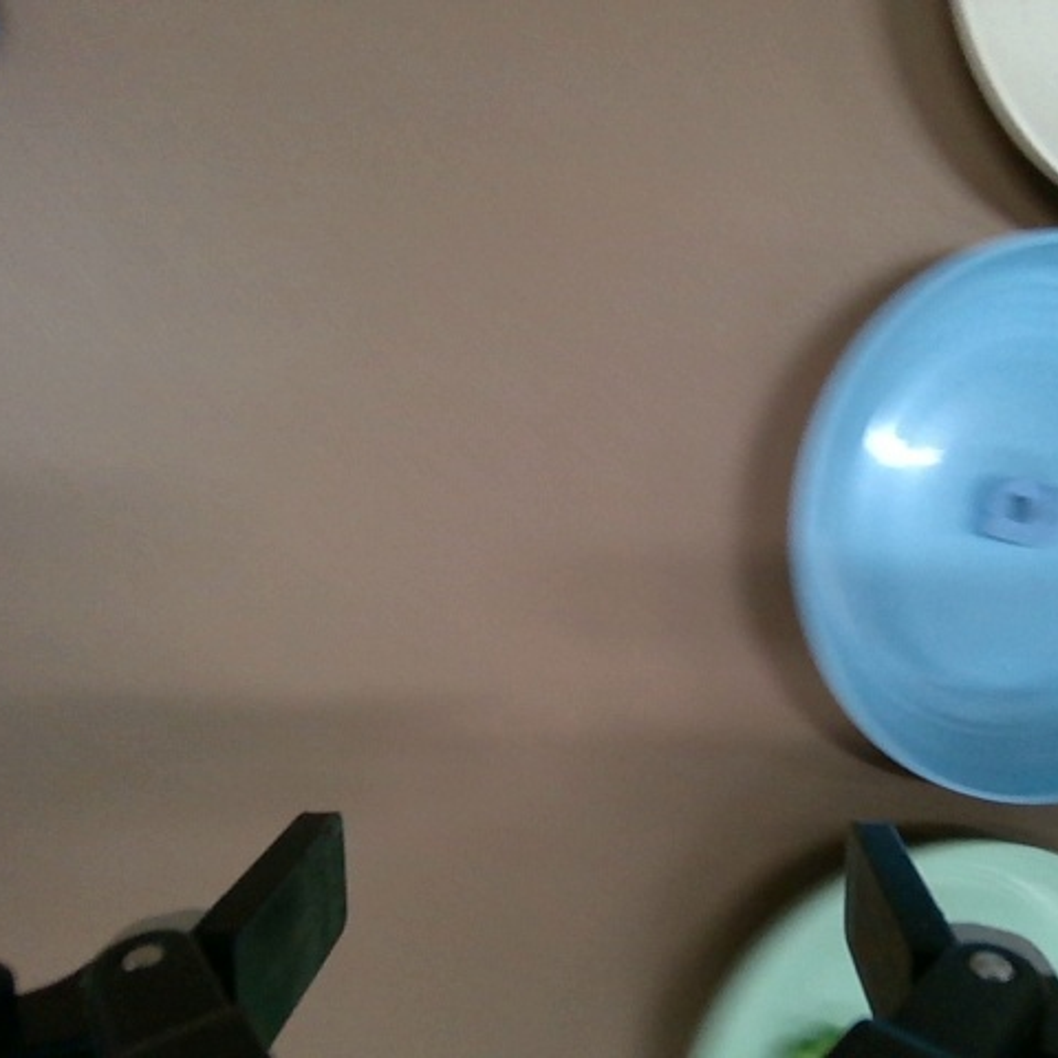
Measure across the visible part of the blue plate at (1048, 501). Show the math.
Real size ≈ 19.7 cm
Opposite edges: (1045, 232), (1045, 801)
Size in the image = 801 - 232 = 569 px
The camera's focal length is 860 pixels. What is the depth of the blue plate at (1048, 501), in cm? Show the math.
Distance = focal length * real size / size in the image = 860 * 19.7 / 569 = 29.8 cm
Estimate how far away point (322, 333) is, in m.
0.25
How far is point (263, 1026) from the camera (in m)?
0.12
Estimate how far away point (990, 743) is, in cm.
31.3
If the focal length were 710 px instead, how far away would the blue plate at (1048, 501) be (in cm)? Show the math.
Distance = focal length * real size / size in the image = 710 * 19.7 / 569 = 24.6 cm
